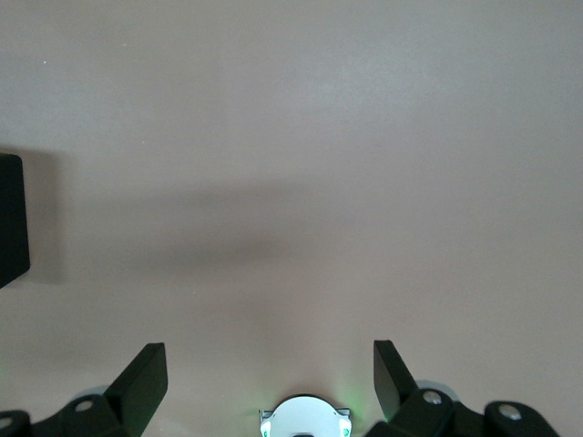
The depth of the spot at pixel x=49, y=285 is 0.68 meters.
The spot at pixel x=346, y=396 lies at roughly 0.72 meters from the camera.
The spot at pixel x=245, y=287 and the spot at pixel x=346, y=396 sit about 0.32 meters from each other.
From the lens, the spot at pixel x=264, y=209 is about 0.63 meters away.
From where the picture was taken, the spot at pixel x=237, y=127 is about 0.59 meters away.
